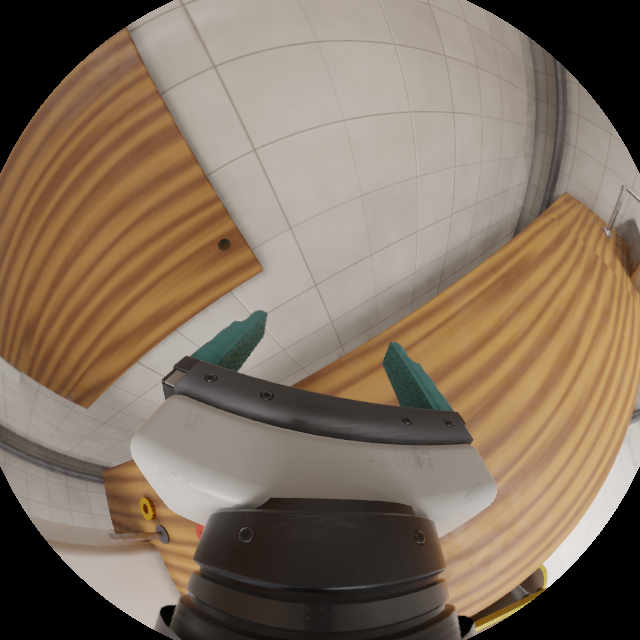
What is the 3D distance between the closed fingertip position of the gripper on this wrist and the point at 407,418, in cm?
12.2

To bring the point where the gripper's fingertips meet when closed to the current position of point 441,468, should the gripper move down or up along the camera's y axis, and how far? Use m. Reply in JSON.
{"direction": "down", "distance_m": 0.027}

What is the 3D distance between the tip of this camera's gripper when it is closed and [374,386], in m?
0.175

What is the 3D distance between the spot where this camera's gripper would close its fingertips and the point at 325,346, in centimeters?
69.4

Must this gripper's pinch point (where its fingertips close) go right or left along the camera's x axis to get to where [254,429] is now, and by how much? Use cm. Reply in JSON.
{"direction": "left", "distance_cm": 2.4}

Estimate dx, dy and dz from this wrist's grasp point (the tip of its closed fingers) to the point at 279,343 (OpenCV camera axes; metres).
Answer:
(-0.147, 0.065, 0.541)

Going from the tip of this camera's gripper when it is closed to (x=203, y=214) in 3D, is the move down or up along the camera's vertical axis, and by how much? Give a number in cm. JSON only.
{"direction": "up", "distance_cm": 21.2}

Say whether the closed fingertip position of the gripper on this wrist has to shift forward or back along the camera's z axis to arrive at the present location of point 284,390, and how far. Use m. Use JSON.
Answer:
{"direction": "back", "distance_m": 0.115}

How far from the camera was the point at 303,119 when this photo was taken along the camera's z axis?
27.6cm

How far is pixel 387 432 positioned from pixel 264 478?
0.135 feet

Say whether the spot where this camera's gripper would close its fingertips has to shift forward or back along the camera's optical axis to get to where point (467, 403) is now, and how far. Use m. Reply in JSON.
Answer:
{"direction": "forward", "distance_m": 0.067}

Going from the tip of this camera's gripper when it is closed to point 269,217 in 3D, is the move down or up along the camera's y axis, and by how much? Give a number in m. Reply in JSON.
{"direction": "up", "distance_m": 0.236}

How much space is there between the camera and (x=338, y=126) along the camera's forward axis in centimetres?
30.8

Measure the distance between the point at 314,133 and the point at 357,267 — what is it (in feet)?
1.335

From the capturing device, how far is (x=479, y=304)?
0.329m

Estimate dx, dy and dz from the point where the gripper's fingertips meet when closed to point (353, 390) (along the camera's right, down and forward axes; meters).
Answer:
(0.047, 0.095, 0.136)

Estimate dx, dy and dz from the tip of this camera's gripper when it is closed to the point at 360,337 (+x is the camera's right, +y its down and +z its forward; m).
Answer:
(0.178, 0.063, 0.769)

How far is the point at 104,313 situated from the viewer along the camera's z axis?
314 mm

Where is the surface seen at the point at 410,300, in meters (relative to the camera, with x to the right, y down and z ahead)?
(0.424, -0.091, 0.930)

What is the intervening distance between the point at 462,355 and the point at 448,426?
0.295 m
